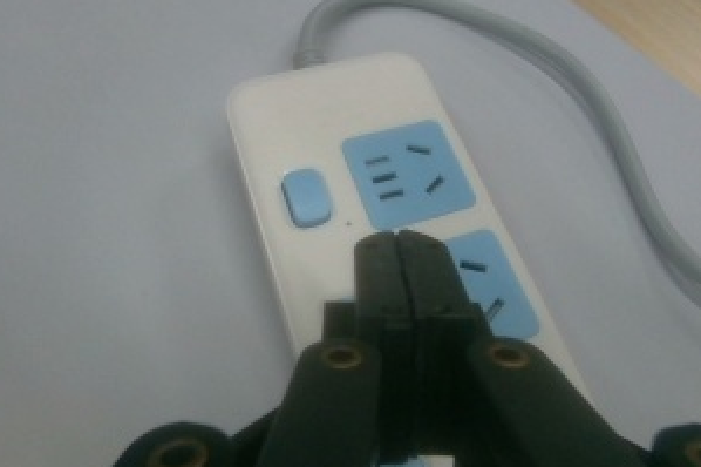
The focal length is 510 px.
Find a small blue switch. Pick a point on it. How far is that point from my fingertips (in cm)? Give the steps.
Where the fingertips would meet: at (391, 269), depth ≈ 11.2 cm
Small blue switch: at (305, 188), depth ≈ 15.5 cm
Ahead = object depth - fingertip depth = 15.5 - 11.2 = 4.3 cm
Right of the fingertips ≈ -2.2 cm
Down from the fingertips ≈ -2.2 cm
Distance = √(ahead² + right² + down²) = √(4.3² + (-2.2)² + (-2.2)²) = 5.3 cm
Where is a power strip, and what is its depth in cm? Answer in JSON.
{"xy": [357, 165], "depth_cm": 16.1}
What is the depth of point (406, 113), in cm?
17.1
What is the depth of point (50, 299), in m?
0.165
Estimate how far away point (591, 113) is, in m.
0.217
